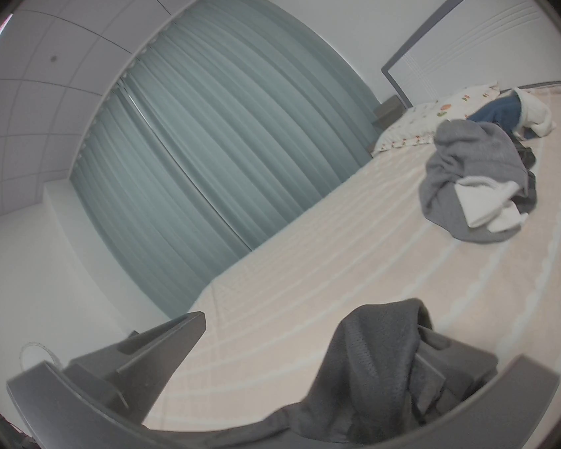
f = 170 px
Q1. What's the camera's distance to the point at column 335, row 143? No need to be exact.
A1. Roughly 128 centimeters.

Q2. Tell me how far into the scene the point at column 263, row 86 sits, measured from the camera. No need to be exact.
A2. Around 117 centimeters.

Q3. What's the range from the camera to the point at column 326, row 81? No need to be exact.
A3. 115 centimeters from the camera.

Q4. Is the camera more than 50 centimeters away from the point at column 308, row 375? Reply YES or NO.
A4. NO

